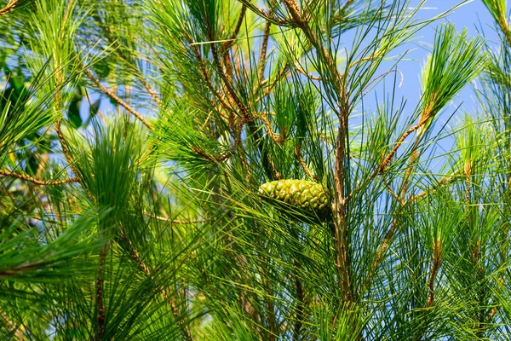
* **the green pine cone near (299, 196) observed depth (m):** 1.43
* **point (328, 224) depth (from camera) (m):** 1.46
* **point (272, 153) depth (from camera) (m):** 1.59
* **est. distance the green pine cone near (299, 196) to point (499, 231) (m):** 0.38
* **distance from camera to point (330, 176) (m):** 1.44
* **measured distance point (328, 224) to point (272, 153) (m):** 0.17
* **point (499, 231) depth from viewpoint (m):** 1.64
